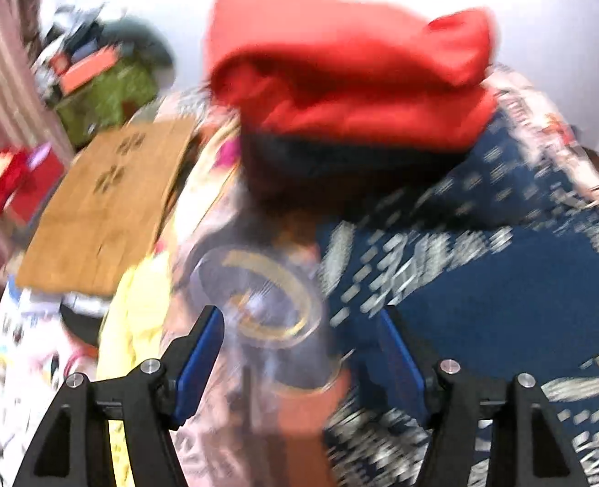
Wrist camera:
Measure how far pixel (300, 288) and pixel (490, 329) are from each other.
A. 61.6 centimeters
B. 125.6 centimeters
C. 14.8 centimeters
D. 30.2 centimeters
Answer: C.
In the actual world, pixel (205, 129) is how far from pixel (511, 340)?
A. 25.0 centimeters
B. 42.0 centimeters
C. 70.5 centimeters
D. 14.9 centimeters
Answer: C.
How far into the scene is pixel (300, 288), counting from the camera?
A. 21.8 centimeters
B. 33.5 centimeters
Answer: A.
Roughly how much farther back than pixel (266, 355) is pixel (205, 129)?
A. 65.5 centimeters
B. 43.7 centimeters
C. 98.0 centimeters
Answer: B.
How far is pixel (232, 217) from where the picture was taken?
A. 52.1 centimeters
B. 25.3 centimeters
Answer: B.
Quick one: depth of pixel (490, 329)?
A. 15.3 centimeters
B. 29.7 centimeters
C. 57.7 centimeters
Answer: A.
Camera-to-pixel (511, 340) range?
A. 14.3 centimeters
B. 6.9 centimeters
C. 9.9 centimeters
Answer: A.
